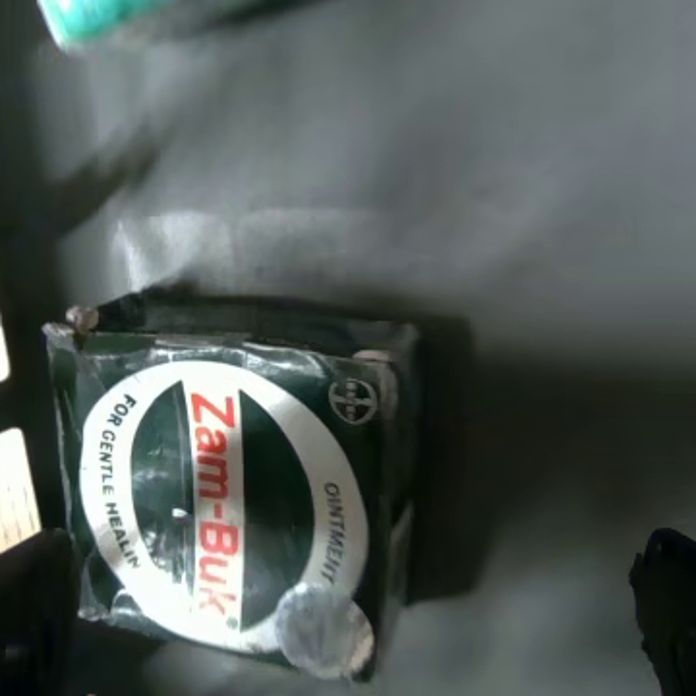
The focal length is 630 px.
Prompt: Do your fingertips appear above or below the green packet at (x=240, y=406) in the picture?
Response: below

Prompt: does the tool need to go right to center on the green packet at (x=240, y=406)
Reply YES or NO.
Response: NO

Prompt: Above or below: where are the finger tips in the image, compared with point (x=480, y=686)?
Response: above

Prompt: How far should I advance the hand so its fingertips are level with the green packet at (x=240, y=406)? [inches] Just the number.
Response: 0.6

